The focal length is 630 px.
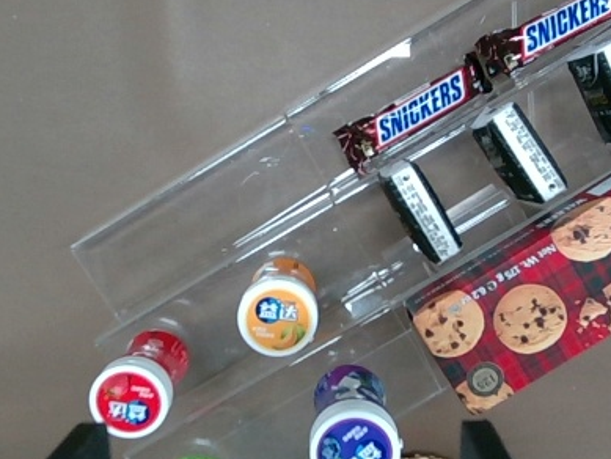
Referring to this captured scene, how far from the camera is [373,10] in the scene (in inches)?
21.92

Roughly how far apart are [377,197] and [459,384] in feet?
0.671

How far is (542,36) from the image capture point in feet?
1.426

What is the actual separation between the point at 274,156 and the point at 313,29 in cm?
12.1

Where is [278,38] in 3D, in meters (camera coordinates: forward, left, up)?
(0.563, 0.024, 0.174)

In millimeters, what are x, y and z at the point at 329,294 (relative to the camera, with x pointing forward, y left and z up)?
(586, -22, -61)

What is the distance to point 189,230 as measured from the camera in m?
0.587

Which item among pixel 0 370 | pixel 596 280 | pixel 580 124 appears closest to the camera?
pixel 596 280

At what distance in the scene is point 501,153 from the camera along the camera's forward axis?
1.369ft

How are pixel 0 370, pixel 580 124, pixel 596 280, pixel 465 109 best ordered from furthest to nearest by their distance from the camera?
pixel 0 370 > pixel 580 124 > pixel 465 109 > pixel 596 280

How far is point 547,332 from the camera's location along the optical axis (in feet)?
1.367

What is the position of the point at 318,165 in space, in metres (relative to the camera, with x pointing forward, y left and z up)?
(0.581, -0.012, 0.059)

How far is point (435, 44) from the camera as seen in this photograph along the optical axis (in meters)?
0.555

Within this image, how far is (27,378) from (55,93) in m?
0.273

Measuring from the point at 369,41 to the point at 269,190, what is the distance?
0.165 m

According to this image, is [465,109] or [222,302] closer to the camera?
[465,109]

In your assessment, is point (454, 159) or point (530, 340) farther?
point (454, 159)

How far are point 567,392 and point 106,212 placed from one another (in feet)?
1.550

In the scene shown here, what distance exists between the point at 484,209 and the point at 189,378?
1.054 feet

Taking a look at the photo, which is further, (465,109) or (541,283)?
(465,109)

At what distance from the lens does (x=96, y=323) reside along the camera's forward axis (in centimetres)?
60.5

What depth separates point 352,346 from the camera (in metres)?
0.513

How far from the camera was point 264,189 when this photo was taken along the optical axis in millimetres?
581
